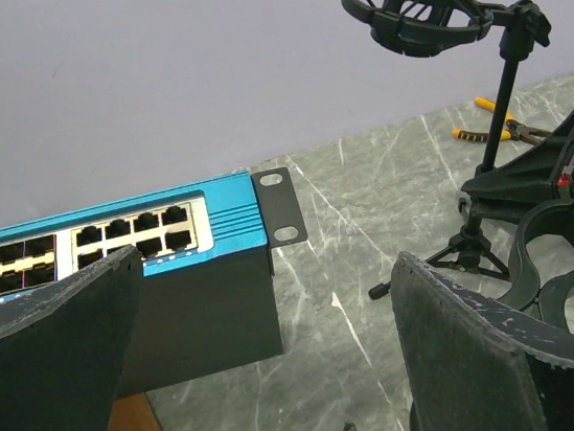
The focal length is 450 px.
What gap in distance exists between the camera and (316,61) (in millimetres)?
639

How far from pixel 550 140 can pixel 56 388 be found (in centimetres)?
40.5

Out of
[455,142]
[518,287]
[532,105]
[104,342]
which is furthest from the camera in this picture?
[532,105]

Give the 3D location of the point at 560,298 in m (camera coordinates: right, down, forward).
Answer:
(0.149, 0.045, 0.245)

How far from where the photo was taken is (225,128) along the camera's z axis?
66.4 cm

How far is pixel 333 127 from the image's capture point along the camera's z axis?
0.721 meters

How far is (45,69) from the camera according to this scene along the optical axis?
1.764ft

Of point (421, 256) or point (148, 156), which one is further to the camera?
point (148, 156)

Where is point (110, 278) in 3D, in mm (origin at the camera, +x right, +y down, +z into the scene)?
(-47, 17, 120)

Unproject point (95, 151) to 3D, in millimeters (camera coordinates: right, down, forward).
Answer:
(-267, -90, 625)

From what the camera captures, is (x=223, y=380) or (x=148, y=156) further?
(x=148, y=156)

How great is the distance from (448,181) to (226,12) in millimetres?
378

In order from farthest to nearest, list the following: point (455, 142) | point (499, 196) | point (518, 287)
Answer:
1. point (455, 142)
2. point (499, 196)
3. point (518, 287)

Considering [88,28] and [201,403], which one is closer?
[201,403]

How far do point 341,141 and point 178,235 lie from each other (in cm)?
54.9

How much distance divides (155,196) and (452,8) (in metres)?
0.229

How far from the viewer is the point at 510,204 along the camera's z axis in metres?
0.395

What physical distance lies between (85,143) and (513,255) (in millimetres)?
551

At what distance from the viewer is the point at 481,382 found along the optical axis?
0.084 meters

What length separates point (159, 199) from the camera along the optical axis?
22.6 cm

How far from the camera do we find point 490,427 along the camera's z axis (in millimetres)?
80

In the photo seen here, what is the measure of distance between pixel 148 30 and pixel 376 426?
508 mm

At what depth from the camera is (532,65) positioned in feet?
2.511
